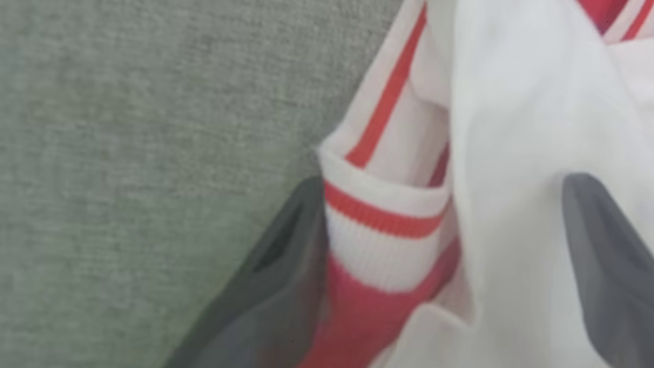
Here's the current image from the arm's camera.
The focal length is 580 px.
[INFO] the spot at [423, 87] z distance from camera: 113 mm
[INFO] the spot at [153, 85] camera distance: 119 mm
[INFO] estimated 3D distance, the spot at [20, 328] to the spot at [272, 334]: 63 mm
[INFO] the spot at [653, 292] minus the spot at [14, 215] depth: -48 mm
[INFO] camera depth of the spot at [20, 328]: 121 mm
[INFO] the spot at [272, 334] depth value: 80 mm
